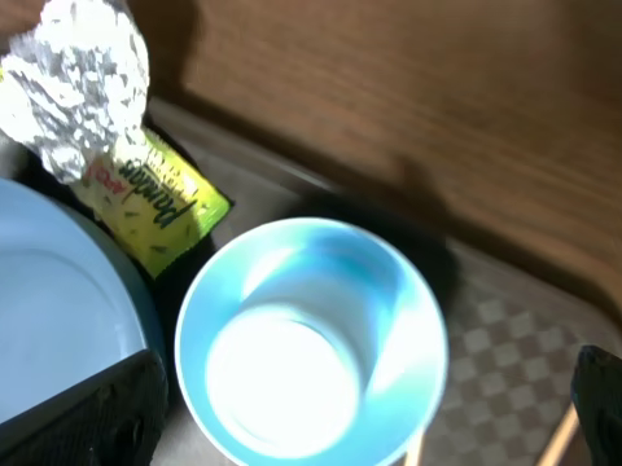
**Question:** In a left-right mirrored copy of the photo, which side of the yellow-green wrapper is the pale blue cup on, left or right?
**Answer:** left

**Question:** Suppose the arm on whichever side of the frame is closer handles the yellow-green wrapper. Is that the right-side arm?
**Answer:** no

**Question:** If you scatter-plot the objects' pixel coordinates on matplotlib's default y-up axes without inverting them, which of the pale blue cup or the yellow-green wrapper is plotted higher?
**Answer:** the pale blue cup

**Question:** If both were identical tools, which would look smaller to this wrist camera, the pale blue cup or the yellow-green wrapper?
**Answer:** the yellow-green wrapper

**Question:** Suppose you skip the yellow-green wrapper except when it is nearer the camera than the pale blue cup. Do you skip the yellow-green wrapper?
**Answer:** yes

